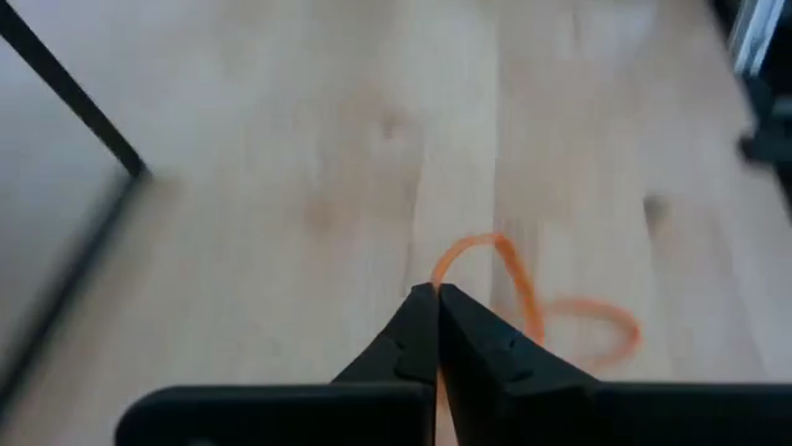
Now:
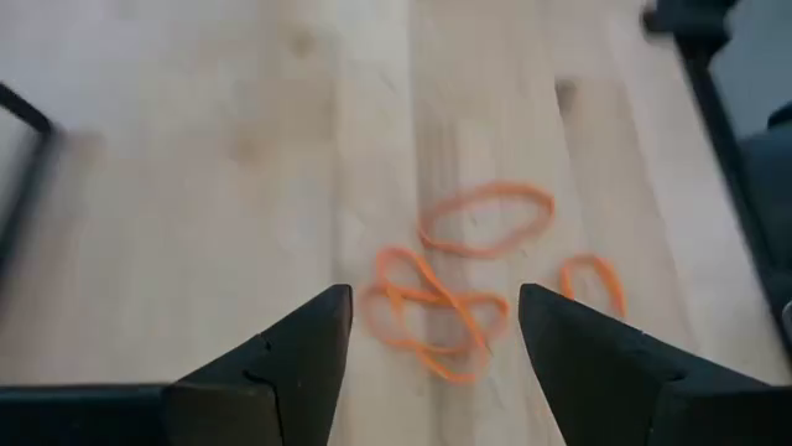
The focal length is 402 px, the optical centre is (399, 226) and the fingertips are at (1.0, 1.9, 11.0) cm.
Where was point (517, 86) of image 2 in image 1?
[604, 193]
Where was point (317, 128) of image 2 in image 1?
[394, 207]
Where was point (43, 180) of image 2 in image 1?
[123, 220]
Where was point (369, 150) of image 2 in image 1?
[444, 237]
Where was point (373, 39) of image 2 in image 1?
[461, 126]
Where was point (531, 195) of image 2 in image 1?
[615, 318]
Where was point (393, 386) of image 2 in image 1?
out of view
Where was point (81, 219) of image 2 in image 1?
[148, 265]
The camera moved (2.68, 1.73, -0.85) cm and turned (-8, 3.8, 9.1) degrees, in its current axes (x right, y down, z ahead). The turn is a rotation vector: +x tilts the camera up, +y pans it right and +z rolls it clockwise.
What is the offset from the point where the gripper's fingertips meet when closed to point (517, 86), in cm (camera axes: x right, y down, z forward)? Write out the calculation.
Match in image 1: (604, 193)
Lens distortion: small
Corrected for the turn = (604, 193) rotated by (8, -3.8, -9.1) degrees = (564, 107)
Disparity in x = 564 - 517 = 47 px
Pixels from centre = 564 - 399 = 165 px
Depth = (focal length · move right - pixels from centre · move ahead) / disparity = (402 · 2.68 - 165 · (-0.85)) / 47 = (1077.36 - (-140.25)) / 47 = 1217.61 / 47 = 25.9 cm
Right of the camera ≈ 7.7 cm
Down from the camera ≈ -9.2 cm
From the fingertips = (right, down, depth) - fingertips = (7.7, -9.2, 25.9) - (1.0, 1.9, 11.0) = (6.7, -11.1, 14.9) cm
Between the fingers? no
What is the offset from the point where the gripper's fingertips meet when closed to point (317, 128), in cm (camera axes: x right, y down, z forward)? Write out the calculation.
Match in image 1: (394, 207)
Lens distortion: small
Corrected for the turn = (394, 207) rotated by (8, -3.8, -9.1) degrees = (360, 153)
Disparity in x = 360 - 317 = 43 px
Pixels from centre = 360 - 399 = -39 px
Depth = (focal length · move right - pixels from centre · move ahead) / disparity = (402 · 2.68 - (-39) · (-0.85)) / 43 = (1077.36 - 33.15) / 43 = 1044.21 / 43 = 24.3 cm
Right of the camera = (x - centre x) · depth / focal length = (317 - 399) · 24.3 / 402 = -5.0 cm
Down from the camera = (y - centre y) · depth / focal length = (128 - 226) · 24.3 / 402 = -5.9 cm
From the fingertips = (right, down, depth) - fingertips = (-5.0, -5.9, 24.3) - (1.0, 1.9, 11.0) = (-6.0, -7.8, 13.3) cm
Between the fingers? no
